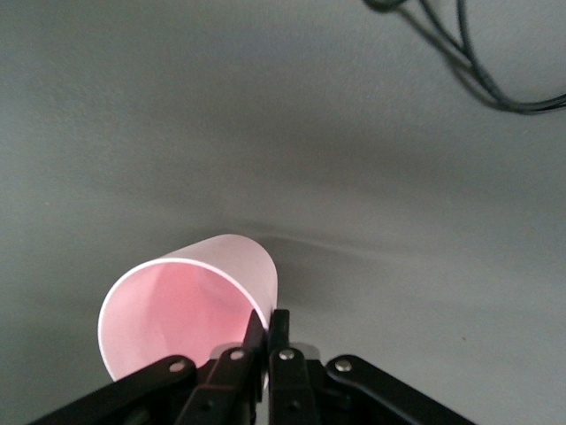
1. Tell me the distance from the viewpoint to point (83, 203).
Approx. 24.7 centimeters.
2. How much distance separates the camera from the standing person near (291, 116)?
No standing person in view.
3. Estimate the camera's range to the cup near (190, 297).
Approx. 22.9 centimeters.
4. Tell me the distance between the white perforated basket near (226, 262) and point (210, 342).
Not in frame.
